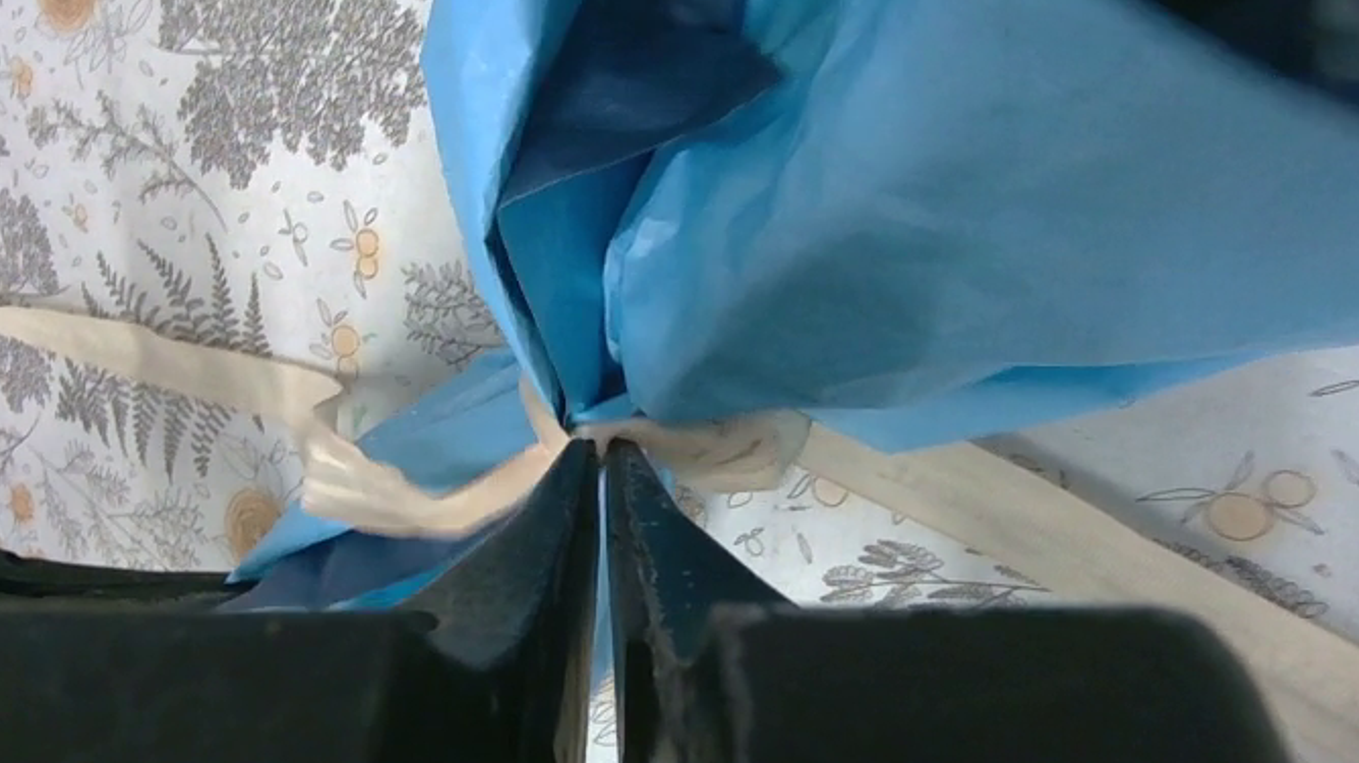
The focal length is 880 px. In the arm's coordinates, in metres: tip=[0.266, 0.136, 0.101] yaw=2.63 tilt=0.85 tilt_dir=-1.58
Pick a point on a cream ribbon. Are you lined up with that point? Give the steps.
Cream ribbon: pixel (1355, 705)
Going straight down, the gripper lands at: (783, 366)
Gap right in the picture ≈ 0.125 m
Gap up in the picture ≈ -0.063 m
Picture right, in the arm's axes = (cos(yaw), sin(yaw)) = (cos(2.63), sin(2.63)) = (-0.872, 0.490)
Picture up, in the arm's axes = (-sin(yaw), cos(yaw)) = (-0.490, -0.872)
Move = gap right × picture right + gap up × picture up = 0.125 × (-0.872, 0.490) + (-0.063) × (-0.490, -0.872) = (-0.078, 0.116) m
New position = tip + move = (0.266, 0.136) + (-0.078, 0.116) = (0.188, 0.252) m
Distance to move = √((-0.078)² + 0.116²) = 0.140 m
Lined up (within 0.02 m)? 0.140 ≥ 0.02, so no
